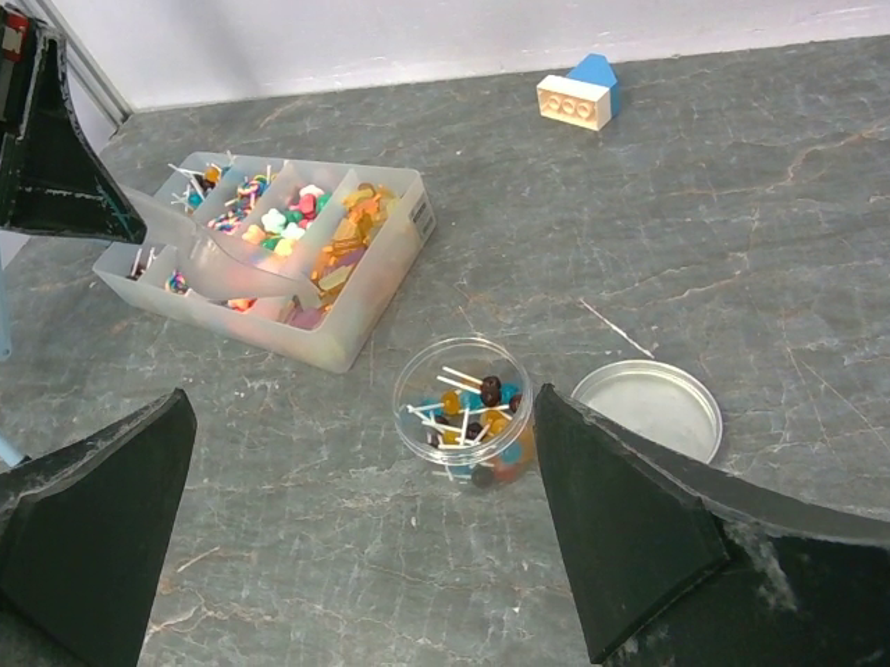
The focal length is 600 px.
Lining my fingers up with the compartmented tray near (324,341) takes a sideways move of 3.0 cm left.
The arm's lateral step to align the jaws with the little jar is 6.4 cm right.
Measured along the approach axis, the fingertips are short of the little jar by 14.4 cm.
